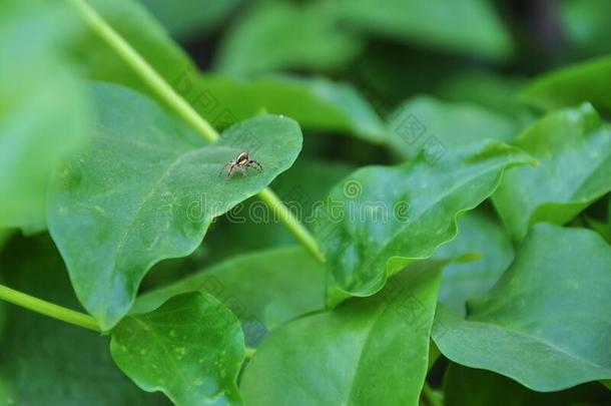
camera-to-jumping spider at (241, 165) distance ... 27.4 cm
distance between the large green leaf at (150, 193) and the jumping spider at (241, 165) ... 2.0 cm
width (the large green leaf at (150, 193)) ... 3.8 cm
the large green leaf at (150, 193) distance from lens ... 26.8 cm
